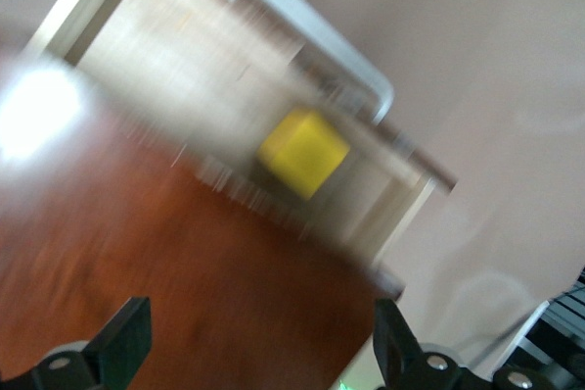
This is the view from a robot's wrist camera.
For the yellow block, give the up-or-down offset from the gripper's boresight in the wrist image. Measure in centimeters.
Looks like 5.9 cm up.
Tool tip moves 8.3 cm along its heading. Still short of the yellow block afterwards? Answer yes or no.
yes
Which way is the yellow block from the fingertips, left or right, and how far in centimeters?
I'd say 2.5 cm to the right.
